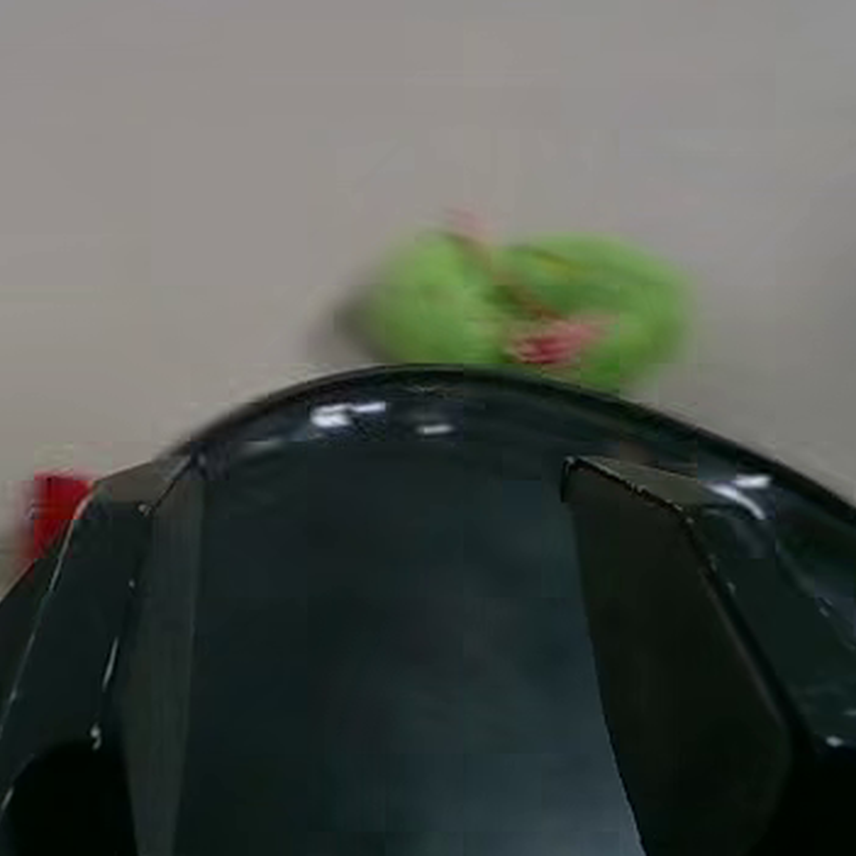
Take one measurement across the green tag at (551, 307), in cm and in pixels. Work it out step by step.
Real span: about 9.0 cm
Endpoints: (368, 282), (687, 326)
Apparent span = sqrt((687 - 368)^2 + (326 - 282)^2) = 322 px
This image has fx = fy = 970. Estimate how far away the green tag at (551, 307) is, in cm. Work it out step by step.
Distance = focal length * real span / apparent span = 970 * 9.0 / 322 = 27.1 cm
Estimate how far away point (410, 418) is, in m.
0.22
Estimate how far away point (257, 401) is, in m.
0.22
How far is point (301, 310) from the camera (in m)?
0.27
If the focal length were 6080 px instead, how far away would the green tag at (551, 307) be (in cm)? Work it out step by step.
Distance = focal length * real span / apparent span = 6080 * 9.0 / 322 = 169.9 cm
